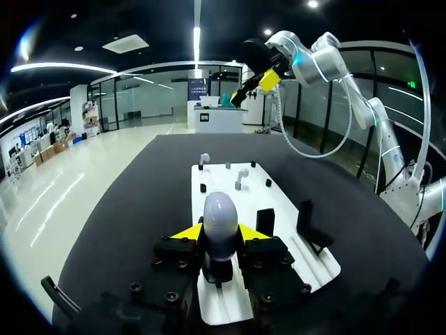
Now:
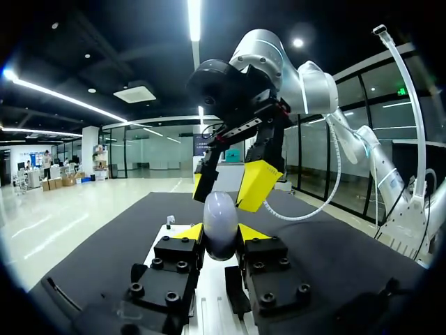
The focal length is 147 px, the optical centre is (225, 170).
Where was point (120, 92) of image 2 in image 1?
[109, 44]
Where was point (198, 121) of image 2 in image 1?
[193, 66]
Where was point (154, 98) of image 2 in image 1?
[146, 45]
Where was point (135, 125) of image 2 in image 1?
[125, 75]
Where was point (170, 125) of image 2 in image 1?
[162, 71]
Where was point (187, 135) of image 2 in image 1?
[181, 80]
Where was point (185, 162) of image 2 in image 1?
[177, 107]
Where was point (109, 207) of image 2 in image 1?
[104, 162]
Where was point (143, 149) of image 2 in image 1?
[134, 97]
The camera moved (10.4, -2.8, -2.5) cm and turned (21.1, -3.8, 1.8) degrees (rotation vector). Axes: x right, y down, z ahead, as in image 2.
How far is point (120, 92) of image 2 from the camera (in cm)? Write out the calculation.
Match in image 1: (109, 44)
Lens distortion: too large to triangulate
Estimated depth ≈ 245.6 cm
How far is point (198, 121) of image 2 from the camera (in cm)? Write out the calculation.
Match in image 1: (193, 66)
Lens distortion: too large to triangulate
Estimated depth ≈ 502.3 cm
